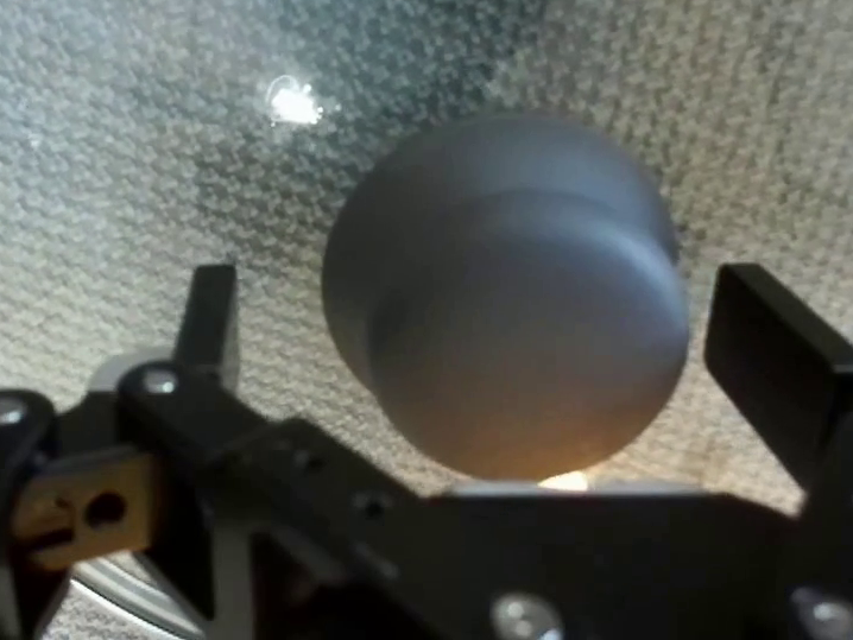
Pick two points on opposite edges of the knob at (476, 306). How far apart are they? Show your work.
Real size: about 6.0 cm
Edges: (336, 344), (676, 254)
Apparent size = sqrt((676 - 336)^2 + (344 - 254)^2) = 352 px
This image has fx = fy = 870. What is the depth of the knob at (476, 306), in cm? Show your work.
Depth = focal length * real size / apparent size = 870 * 6.0 / 352 = 14.8 cm
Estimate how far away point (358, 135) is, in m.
0.18
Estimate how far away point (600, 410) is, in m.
0.14
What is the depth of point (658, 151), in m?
0.18
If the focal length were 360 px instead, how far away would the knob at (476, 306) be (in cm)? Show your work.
Depth = focal length * real size / apparent size = 360 * 6.0 / 352 = 6.1 cm
